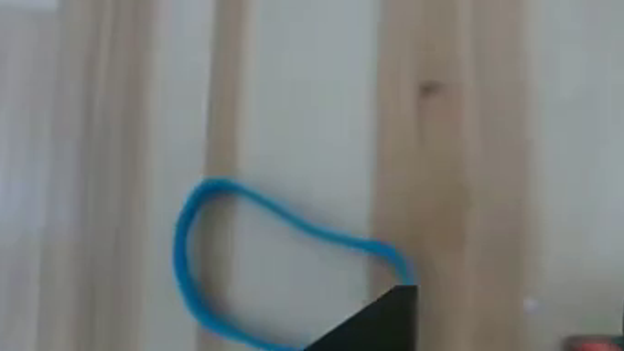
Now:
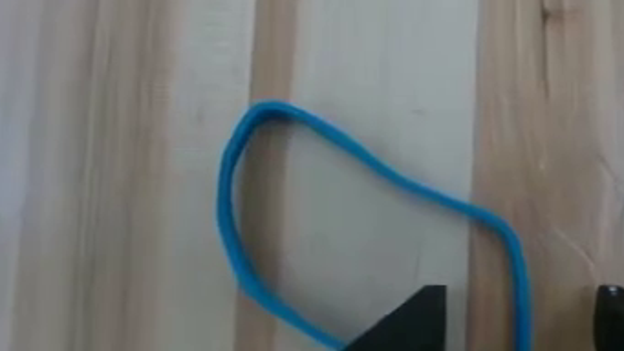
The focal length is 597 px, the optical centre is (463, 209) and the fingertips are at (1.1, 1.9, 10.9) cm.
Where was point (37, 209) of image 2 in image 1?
[54, 241]
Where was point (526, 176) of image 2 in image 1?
[412, 218]
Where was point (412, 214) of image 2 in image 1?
[326, 253]
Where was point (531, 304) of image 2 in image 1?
[417, 315]
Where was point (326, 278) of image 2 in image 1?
[263, 307]
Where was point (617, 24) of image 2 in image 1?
[479, 95]
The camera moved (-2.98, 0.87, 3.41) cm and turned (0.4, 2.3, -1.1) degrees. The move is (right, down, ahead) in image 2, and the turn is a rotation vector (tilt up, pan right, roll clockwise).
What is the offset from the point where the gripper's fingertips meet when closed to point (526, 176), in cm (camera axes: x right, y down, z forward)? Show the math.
In image 1: (412, 218)
Lens distortion: small
Without the rotation = (412, 218) rotated by (-0.4, -2.3, 1.1) degrees = (388, 221)
Shift in x = 388 - 526 = -138 px
Pixels from centre = 388 - 463 = -75 px
Depth = (focal length * move right - pixels from centre * move ahead) / shift = (597 * (-2.98) - (-75) * 3.41) / (-138) = (-1779.06 - (-255.75)) / (-138) = -1523.31 / (-138) = 11.0 cm
Right of the camera = (x - centre x) * depth / focal length = (526 - 463) * 11.0 / 597 = 1.2 cm
Down from the camera = (y - centre y) * depth / focal length = (176 - 209) * 11.0 / 597 = -0.6 cm
Offset = (right, down, depth) - fingertips = (1.2, -0.6, 11.0) - (1.1, 1.9, 10.9) = (0.1, -2.5, 0.1) cm
Is that point where the fingertips would close? no
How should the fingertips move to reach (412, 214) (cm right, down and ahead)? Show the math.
In image 1: (326, 253)
Lens distortion: small
Without the rotation = (326, 253) rotated by (-0.4, -2.3, 1.1) degrees = (300, 255)
Shift in x = 300 - 412 = -112 px
Pixels from centre = 300 - 463 = -163 px
Depth = (focal length * move right - pixels from centre * move ahead) / shift = (597 * (-2.98) - (-163) * 3.41) / (-112) = (-1779.06 - (-555.83)) / (-112) = -1223.23 / (-112) = 10.9 cm
Right of the camera = (x - centre x) * depth / focal length = (412 - 463) * 10.9 / 597 = -0.9 cm
Down from the camera = (y - centre y) * depth / focal length = (214 - 209) * 10.9 / 597 = 0.1 cm
Offset = (right, down, depth) - fingertips = (-0.9, 0.1, 10.9) - (1.1, 1.9, 10.9) = (-2.0, -1.8, 0.0) cm
Is that point where the fingertips would close? maybe
